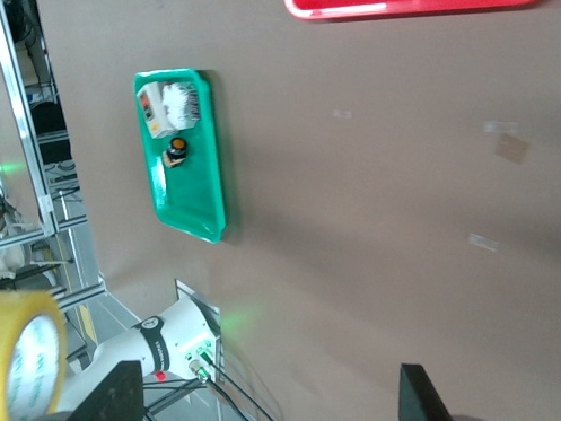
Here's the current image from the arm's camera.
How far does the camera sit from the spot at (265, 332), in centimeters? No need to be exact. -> 89cm
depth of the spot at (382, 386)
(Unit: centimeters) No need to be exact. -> 68cm
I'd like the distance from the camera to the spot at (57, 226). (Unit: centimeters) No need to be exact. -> 216cm
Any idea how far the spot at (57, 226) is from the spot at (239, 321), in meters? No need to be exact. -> 1.57m
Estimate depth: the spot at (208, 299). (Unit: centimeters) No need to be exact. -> 104cm
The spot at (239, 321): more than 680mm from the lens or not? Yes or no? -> Yes
